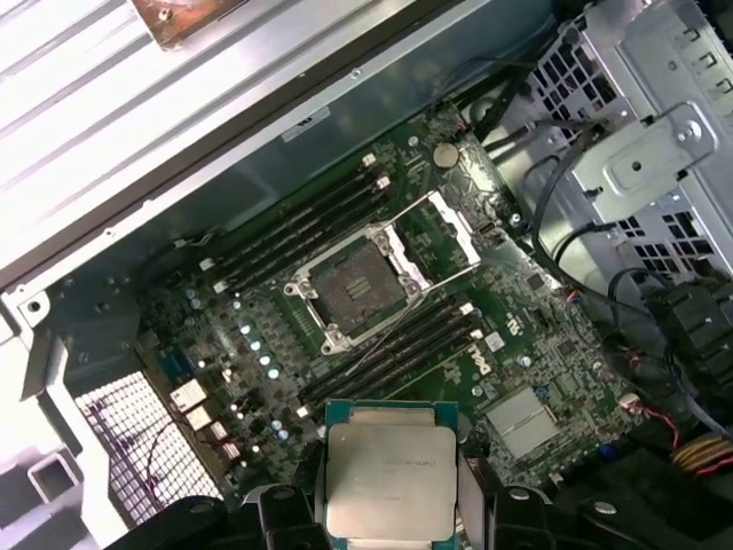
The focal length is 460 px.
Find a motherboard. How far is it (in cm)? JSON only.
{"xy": [387, 281], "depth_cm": 35.9}
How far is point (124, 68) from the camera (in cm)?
38.0
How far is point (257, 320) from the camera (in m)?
0.363
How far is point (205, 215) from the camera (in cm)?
30.1
